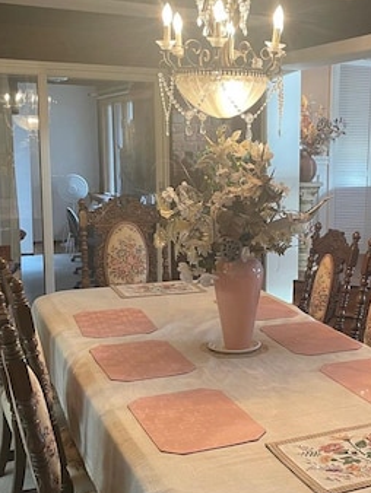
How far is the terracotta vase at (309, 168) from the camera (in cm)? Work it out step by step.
Edges: (305, 149), (305, 183)
Real span ≈ 30.1 cm
Apparent span = 183 - 149 = 34 px
Focal length ≈ 690 px
Depth = focal length * real span / apparent span = 690 * 30.1 / 34 = 610.9 cm
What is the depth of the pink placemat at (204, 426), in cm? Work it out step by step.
Edges: (128, 406), (264, 433)
Real span ≈ 37.5 cm
Apparent span = sqrt((264 - 128)^2 + (433 - 406)^2) = 139 px
Depth = focal length * real span / apparent span = 690 * 37.5 / 139 = 186.2 cm
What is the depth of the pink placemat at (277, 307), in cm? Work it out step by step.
Edges: (256, 312), (298, 313)
Real span ≈ 19.0 cm
Apparent span = sqrt((298 - 256)^2 + (313 - 312)^2) = 42 px
Depth = focal length * real span / apparent span = 690 * 19.0 / 42 = 312.1 cm
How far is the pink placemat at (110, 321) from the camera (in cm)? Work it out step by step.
Edges: (77, 326), (151, 319)
Real span ≈ 30.2 cm
Apparent span = sqrt((151 - 77)^2 + (326 - 319)^2) = 74 px
Depth = focal length * real span / apparent span = 690 * 30.2 / 74 = 281.6 cm
